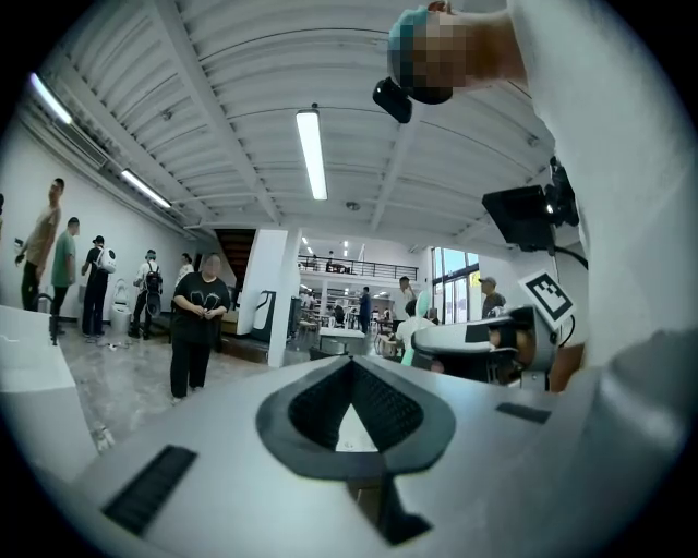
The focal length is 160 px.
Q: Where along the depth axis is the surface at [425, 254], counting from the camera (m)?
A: The camera is 3.79 m from the surface at [425, 254].
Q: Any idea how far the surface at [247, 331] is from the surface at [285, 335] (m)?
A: The distance is about 0.93 m.
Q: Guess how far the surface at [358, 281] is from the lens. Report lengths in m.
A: 3.60 m.
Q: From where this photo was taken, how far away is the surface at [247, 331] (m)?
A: About 2.76 m from the camera.
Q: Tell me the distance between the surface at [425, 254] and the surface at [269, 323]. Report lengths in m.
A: Somewhere around 3.76 m.
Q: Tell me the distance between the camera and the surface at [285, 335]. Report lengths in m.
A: Roughly 2.52 m.
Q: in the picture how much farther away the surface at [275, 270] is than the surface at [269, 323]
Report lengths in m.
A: Depth difference is 0.44 m.
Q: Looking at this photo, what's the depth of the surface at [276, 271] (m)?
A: 3.31 m from the camera.
